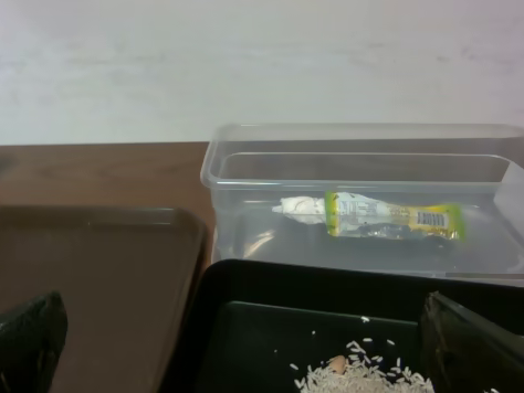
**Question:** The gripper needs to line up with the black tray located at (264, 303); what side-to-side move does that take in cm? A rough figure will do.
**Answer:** Right: 2 centimeters

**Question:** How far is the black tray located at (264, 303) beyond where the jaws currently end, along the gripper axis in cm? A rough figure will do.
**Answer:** 17 centimeters

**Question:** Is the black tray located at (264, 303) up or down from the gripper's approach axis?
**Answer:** Down

